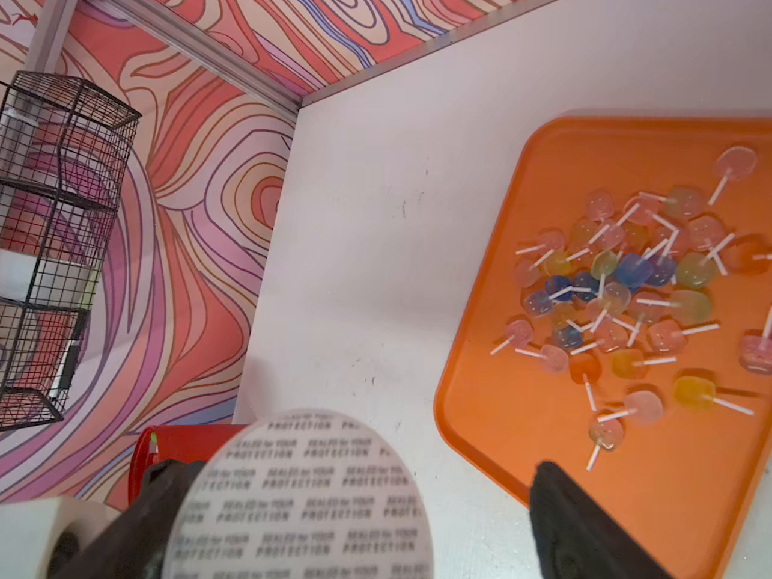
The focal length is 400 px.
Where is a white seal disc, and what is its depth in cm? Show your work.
Pixel: (302, 513)
Edges: (178, 513), (426, 513)
Size in pixels = 426 - 178 = 248 px
Actual size ≈ 5.1 cm
Depth = focal length · actual size / size in pixels = 400 · 5.1 / 248 = 8.2 cm
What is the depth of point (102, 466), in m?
0.622
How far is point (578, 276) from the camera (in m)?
0.339
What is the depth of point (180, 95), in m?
0.687
